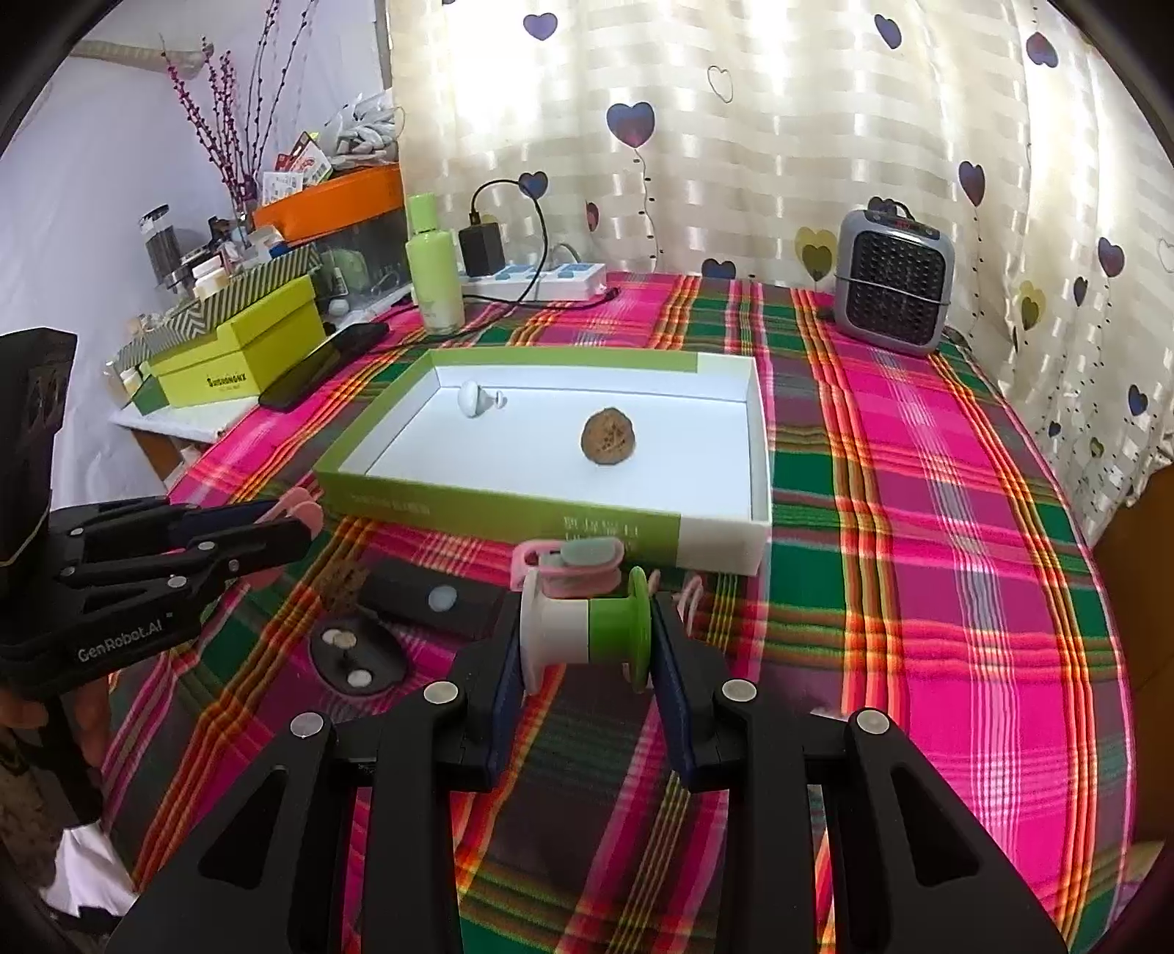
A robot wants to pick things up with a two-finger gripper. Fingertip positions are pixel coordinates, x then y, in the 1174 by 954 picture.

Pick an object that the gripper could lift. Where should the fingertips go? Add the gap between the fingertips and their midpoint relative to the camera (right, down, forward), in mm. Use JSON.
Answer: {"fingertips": [[571, 430], [616, 481]], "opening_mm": 56, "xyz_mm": [5, -22, 257]}

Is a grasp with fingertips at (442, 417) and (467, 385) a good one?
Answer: No

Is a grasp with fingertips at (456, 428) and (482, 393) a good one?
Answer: Yes

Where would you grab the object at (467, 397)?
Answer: [[448, 418], [498, 403]]

